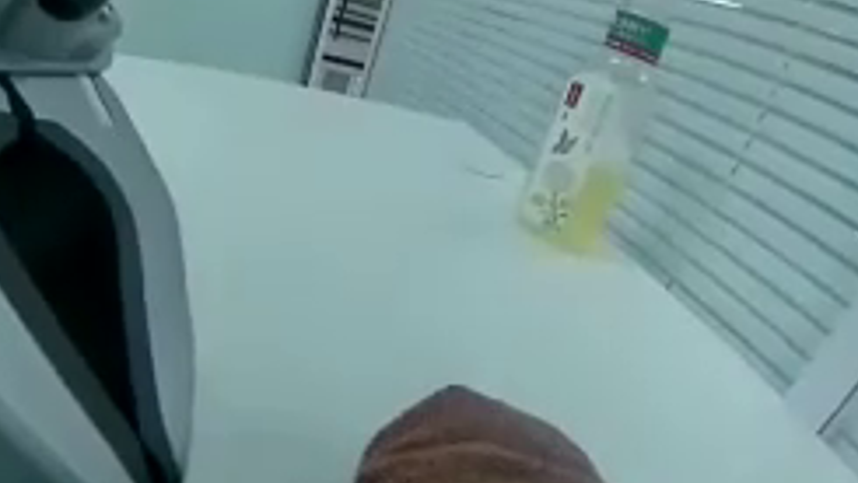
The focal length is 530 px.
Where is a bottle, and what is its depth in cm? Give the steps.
Pixel: (583, 166)
Edge pixels: (557, 114), (636, 145)
Apparent size = sqrt((636 - 557)^2 + (145 - 114)^2) = 85 px
Actual size ≈ 6.4 cm
Distance = focal length * actual size / apparent size = 530 * 6.4 / 85 = 39.9 cm
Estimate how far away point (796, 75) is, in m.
0.333
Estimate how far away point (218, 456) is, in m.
0.165
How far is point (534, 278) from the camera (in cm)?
35.1
